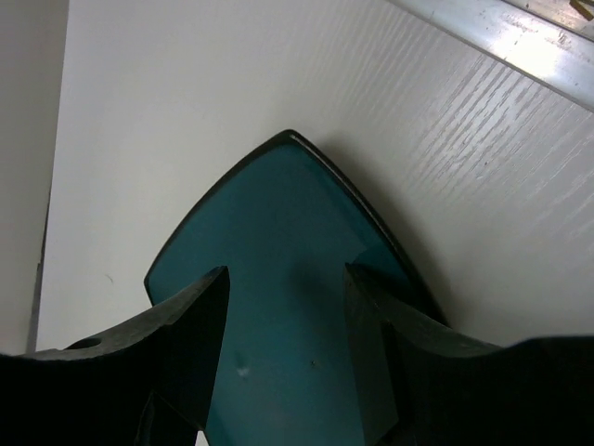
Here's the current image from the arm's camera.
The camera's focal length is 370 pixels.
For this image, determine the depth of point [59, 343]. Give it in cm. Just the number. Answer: 45.9
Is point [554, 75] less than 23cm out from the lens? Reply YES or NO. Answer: YES
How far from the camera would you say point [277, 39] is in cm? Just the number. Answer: 17.4
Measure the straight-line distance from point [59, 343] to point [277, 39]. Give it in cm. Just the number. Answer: 47.2
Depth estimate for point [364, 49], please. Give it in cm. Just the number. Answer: 14.7
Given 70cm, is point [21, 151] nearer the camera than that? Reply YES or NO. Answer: YES
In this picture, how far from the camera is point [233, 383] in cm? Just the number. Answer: 20.5
